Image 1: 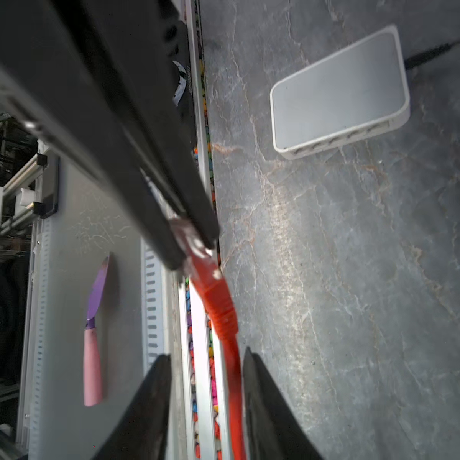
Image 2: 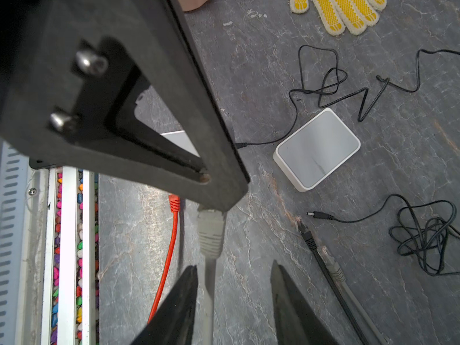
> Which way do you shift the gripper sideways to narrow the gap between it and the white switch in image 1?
right
